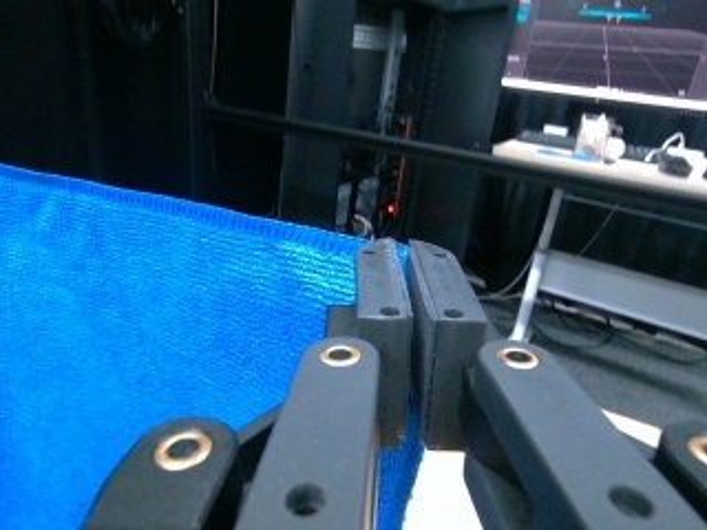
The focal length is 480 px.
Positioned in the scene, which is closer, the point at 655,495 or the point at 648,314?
the point at 655,495

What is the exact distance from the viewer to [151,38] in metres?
1.337

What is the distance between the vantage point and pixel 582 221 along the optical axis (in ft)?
5.844

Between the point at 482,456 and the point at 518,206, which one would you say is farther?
the point at 518,206

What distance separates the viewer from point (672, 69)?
4.198 ft

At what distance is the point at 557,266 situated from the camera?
1.574 m

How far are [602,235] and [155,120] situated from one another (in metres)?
1.607

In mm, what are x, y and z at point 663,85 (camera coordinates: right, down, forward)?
(856, -496, 1297)

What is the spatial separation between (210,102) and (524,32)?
0.947 meters

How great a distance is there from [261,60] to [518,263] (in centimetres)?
125.3

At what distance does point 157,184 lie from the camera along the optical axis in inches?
59.32

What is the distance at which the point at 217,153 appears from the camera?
154.0cm

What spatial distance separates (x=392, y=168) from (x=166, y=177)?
94.4cm

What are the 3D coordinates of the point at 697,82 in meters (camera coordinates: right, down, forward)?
(0.927, -0.492, 1.267)

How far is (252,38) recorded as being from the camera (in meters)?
1.465

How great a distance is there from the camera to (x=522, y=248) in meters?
1.959

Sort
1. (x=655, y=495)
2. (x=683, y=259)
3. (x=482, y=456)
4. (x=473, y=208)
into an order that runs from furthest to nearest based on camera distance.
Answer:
(x=683, y=259) > (x=473, y=208) > (x=482, y=456) > (x=655, y=495)
